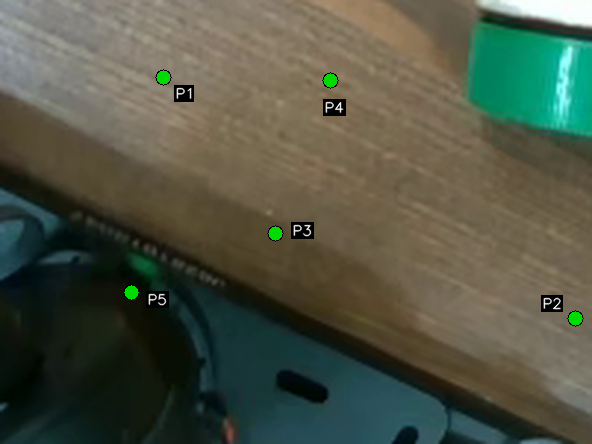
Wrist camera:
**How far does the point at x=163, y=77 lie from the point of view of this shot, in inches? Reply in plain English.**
The estimated depth of the point at x=163, y=77 from the camera is 11.2 inches.

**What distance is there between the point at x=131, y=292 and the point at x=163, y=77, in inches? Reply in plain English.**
The Euclidean distance from the point at x=131, y=292 to the point at x=163, y=77 measures 2.6 inches.

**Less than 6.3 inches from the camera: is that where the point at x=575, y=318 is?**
nope

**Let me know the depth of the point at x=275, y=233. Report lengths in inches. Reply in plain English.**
Looking through the camera, the point at x=275, y=233 is about 11.6 inches away.

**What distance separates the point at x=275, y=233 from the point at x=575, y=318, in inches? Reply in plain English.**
The Euclidean distance from the point at x=275, y=233 to the point at x=575, y=318 measures 3.9 inches.

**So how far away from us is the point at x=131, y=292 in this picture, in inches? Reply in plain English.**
The distance from the camera to the point at x=131, y=292 is 10.1 inches.

